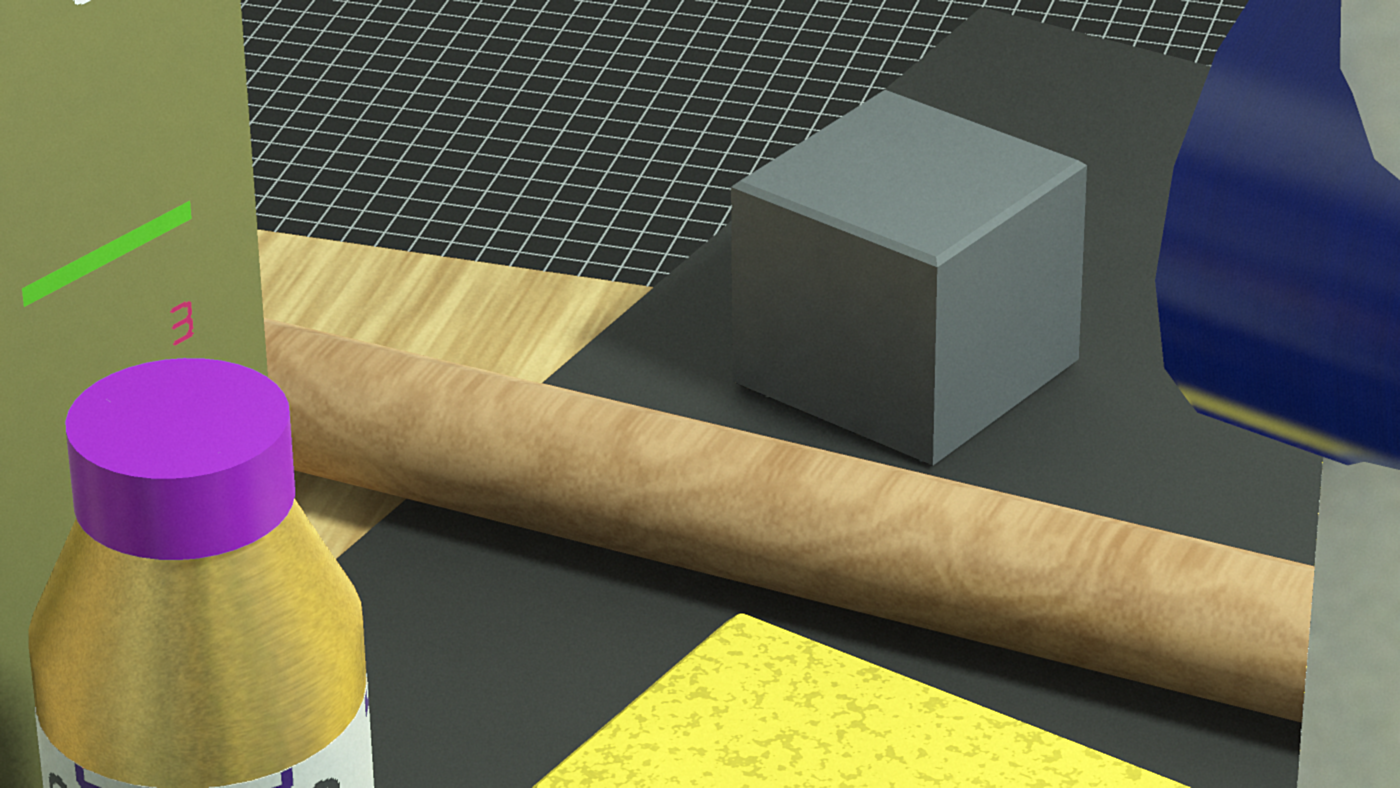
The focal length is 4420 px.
Operator: What depth would a depth sensor at the camera report for the block at (907,274)? Use centimetres. No need to be exact.
Robot: I'd estimate 77 cm.
Operator: Tell me the distance between the camera and the bottle at (195,598). Use centimetres. No need to be exact.
Robot: Looks like 59 cm.
Operator: Tell me the distance from the viewpoint to pixel (1003,317). Use centimetres. No need to be exact.
Robot: Its depth is about 78 cm.
Operator: How much farther away does pixel (829,247) sit than pixel (1048,750)? Use centimetres. No need to be exact.
Robot: 11 cm farther.
Operator: What is the distance between the camera and pixel (27,756)? Use centimetres. No need to be exact.
Robot: Looks like 66 cm.
Operator: Say whether pixel (753,164) sits closer to the lens than pixel (465,388) does. Yes or no?
Robot: No.
Operator: If I'm looking through this camera, how far away is pixel (799,618)? Use centimetres. No need to be exact.
Robot: Estimated at 75 cm.
Operator: Give an estimate of the distance between the block at (907,274) and the bottle at (195,598). Use centimetres. No need to be exact.
Robot: My estimate is 21 cm.
